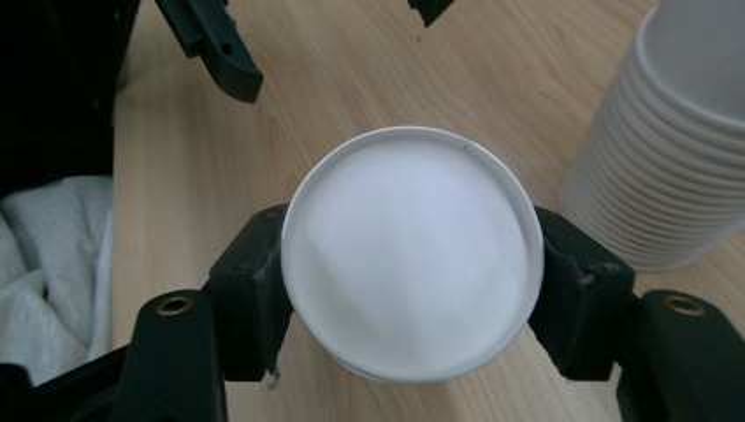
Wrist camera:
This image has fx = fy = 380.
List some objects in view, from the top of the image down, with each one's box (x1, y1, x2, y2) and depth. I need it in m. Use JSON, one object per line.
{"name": "stack of white cups", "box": [559, 0, 745, 271], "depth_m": 0.136}
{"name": "gray cloth", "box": [0, 176, 112, 385], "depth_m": 0.254}

